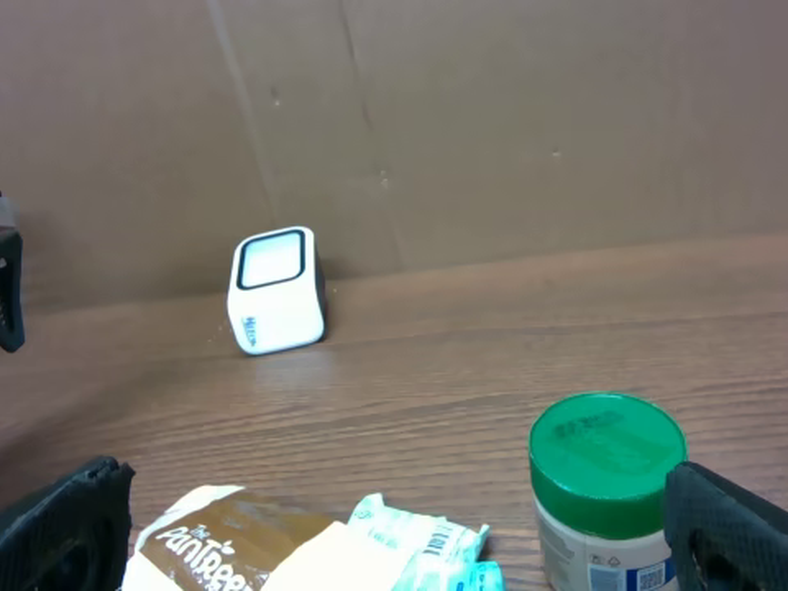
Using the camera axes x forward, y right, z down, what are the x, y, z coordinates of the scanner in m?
[0.519, -0.127, -0.002]
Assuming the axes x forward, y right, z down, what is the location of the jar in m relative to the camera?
[0.202, 0.075, 0.076]
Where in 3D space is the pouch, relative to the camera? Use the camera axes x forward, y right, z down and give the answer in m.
[0.239, -0.075, 0.116]
